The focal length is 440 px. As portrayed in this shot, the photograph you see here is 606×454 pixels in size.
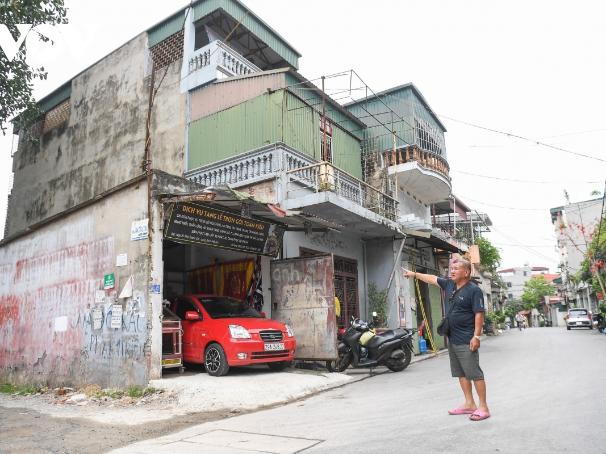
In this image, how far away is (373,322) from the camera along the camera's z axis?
11.7 metres

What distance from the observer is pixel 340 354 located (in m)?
9.82

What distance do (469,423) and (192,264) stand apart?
9.13 metres

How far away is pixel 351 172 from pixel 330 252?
2996mm

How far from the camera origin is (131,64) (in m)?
15.4

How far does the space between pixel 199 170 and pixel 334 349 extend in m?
6.10

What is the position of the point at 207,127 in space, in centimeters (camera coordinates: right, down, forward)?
(-268, -278, 1244)

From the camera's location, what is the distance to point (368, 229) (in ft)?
43.0

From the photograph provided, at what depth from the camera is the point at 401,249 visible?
14134 millimetres

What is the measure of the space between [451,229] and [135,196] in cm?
1982

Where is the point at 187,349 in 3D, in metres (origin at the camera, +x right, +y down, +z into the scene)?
(-2.28, 2.42, 8.76)

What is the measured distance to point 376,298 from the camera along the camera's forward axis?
45.5ft

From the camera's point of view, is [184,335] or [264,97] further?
[264,97]

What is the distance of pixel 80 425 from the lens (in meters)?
5.51

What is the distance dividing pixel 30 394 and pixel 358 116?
13217 millimetres

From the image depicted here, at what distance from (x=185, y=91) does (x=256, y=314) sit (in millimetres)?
7483

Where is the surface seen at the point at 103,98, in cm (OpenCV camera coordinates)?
(-717, -462, 1600)

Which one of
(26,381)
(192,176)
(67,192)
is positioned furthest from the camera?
(67,192)

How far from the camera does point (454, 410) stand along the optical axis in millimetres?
4793

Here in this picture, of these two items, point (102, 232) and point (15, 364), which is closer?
point (102, 232)

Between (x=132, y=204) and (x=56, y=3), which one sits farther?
(x=56, y=3)

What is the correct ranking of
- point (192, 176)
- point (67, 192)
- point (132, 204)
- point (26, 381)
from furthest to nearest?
point (67, 192) → point (192, 176) → point (26, 381) → point (132, 204)

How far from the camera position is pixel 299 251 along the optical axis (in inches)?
455
